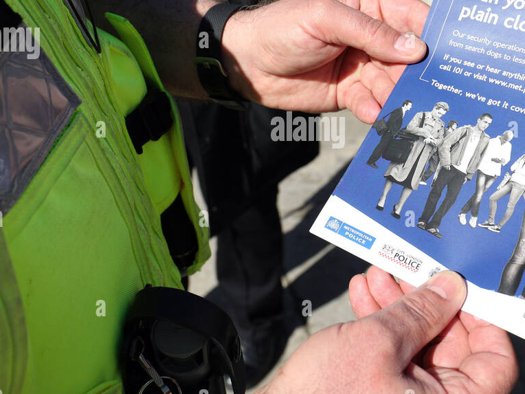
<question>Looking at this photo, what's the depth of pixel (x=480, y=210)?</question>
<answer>Depth: 0.475 m.</answer>
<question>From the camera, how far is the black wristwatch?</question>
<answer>I'd estimate 0.611 m.</answer>
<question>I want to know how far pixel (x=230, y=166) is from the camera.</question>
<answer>It's roughly 0.802 m from the lens.</answer>
